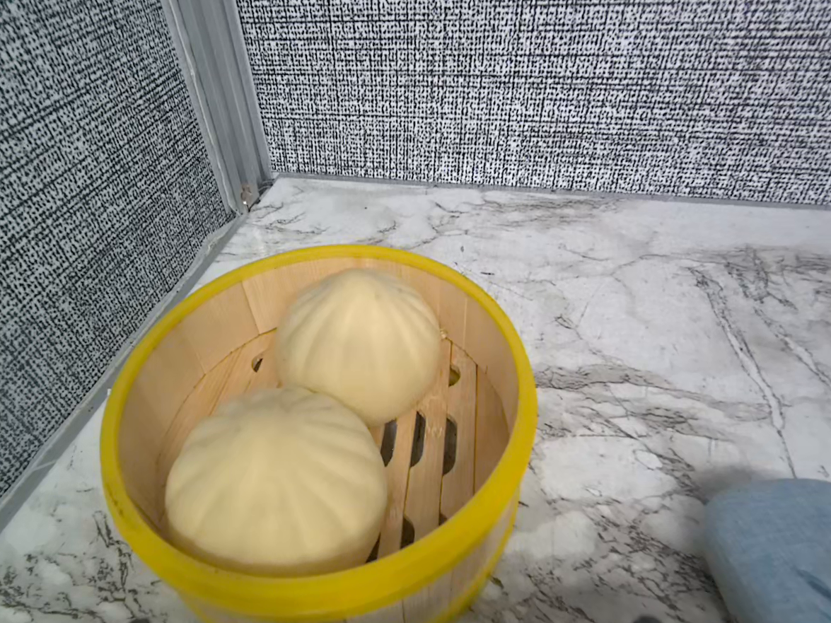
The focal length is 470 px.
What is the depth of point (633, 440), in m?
0.222
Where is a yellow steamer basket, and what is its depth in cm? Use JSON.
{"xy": [317, 595], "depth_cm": 12.7}
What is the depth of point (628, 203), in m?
0.360
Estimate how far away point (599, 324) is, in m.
0.272
